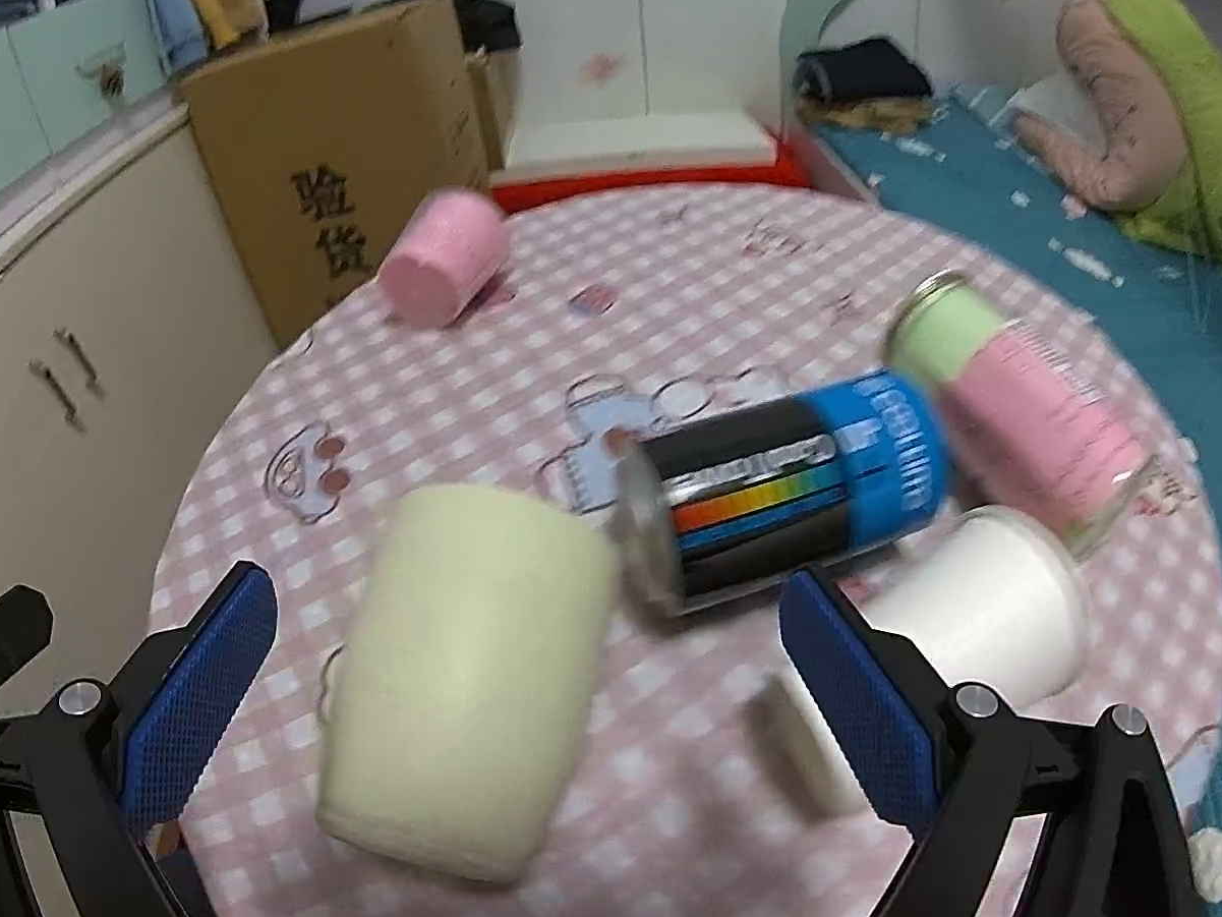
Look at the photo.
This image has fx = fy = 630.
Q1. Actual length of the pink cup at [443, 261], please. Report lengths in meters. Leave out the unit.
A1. 0.094

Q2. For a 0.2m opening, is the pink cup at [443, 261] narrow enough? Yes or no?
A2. Yes

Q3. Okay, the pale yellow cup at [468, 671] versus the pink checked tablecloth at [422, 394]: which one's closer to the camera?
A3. pale yellow cup

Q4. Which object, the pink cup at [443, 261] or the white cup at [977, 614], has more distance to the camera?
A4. pink cup

